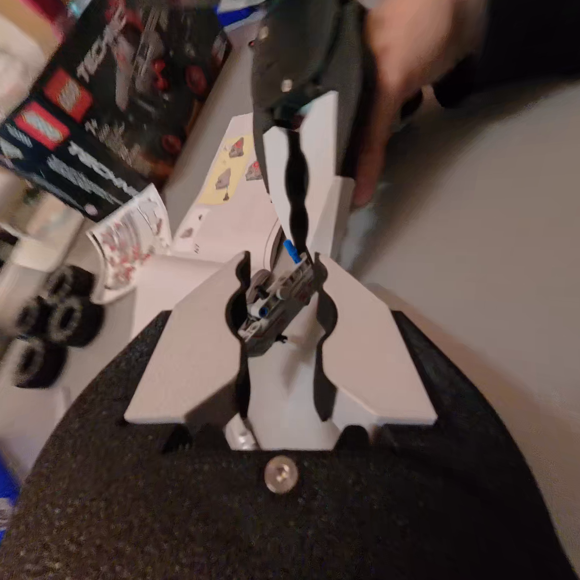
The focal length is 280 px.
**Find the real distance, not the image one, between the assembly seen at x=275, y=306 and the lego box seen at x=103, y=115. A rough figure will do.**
29 cm.

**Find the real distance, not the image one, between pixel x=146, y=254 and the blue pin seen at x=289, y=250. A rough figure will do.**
22 cm.

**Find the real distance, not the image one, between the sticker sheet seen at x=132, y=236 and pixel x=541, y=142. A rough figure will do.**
39 cm.

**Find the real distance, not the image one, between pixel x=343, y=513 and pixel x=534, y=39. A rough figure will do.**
24 cm.

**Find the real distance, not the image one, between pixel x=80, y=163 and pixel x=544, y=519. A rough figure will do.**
40 cm.

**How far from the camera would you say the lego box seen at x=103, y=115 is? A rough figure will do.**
28 cm.

